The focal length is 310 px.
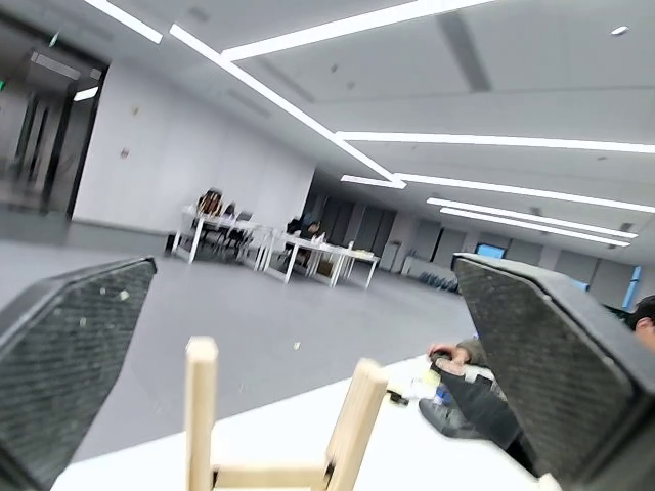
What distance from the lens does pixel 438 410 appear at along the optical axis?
74.6 centimetres

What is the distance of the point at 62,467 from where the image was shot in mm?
75

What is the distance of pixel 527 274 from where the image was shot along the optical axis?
7.3 cm

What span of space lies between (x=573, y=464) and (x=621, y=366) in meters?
0.03

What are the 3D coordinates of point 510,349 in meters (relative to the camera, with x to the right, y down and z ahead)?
(0.048, 0.024, 0.078)

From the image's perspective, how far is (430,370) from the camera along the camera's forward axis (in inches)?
41.28

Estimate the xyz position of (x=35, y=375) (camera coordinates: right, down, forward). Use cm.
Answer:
(-6.0, 2.6, 6.5)

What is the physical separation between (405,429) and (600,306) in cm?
72.5

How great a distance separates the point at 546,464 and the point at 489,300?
1.58 inches

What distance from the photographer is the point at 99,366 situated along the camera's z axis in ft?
0.26

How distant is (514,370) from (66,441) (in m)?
0.11

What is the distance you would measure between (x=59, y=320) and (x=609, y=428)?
4.52 inches

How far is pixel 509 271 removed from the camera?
7.7cm

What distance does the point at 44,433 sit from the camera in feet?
0.22

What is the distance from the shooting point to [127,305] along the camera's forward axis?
3.44 inches

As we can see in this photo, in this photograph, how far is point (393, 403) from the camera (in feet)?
2.56

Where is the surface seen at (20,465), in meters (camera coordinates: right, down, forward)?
(-0.062, 0.044, 0.062)
